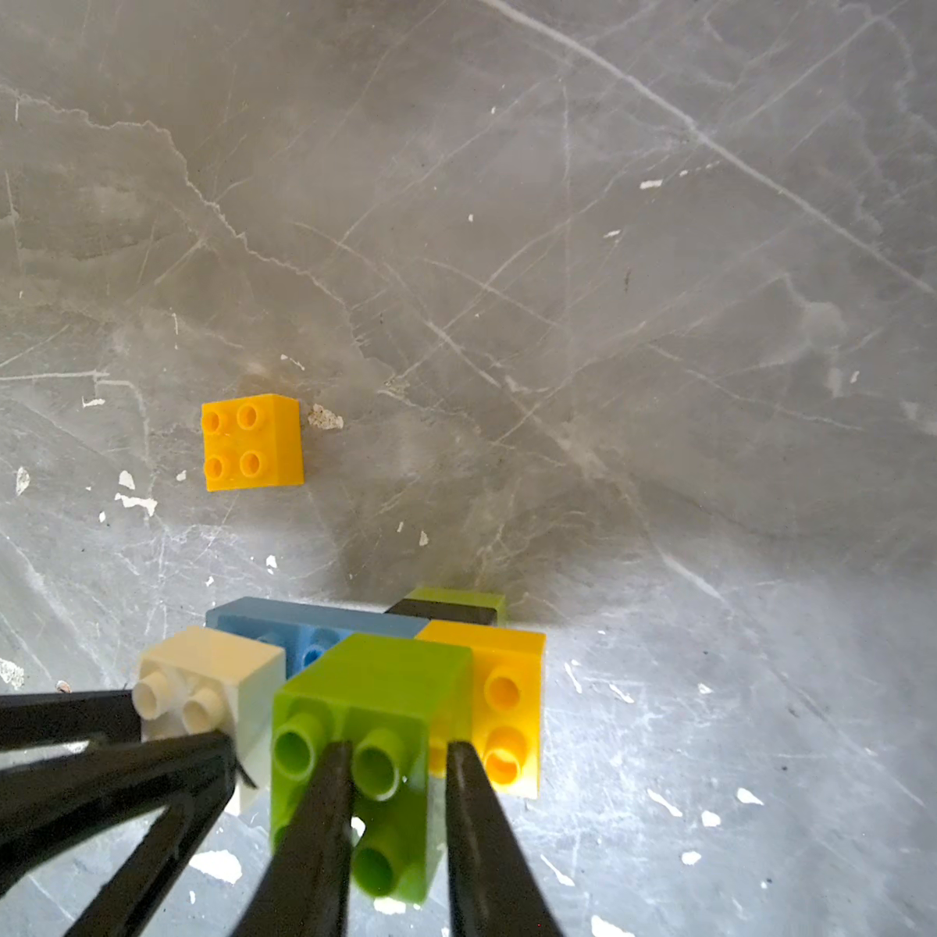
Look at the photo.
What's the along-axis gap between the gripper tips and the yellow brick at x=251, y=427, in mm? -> 103 mm
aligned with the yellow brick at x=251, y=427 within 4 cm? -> nope
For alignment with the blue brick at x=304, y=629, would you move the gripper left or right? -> left
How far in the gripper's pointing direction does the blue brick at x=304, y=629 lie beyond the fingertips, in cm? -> 3.9 cm
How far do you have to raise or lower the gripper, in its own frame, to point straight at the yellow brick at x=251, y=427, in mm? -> up: 20 mm
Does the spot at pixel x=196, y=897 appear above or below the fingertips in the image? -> below
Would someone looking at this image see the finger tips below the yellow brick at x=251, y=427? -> yep
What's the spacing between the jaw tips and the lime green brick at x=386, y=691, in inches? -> 0.6 in
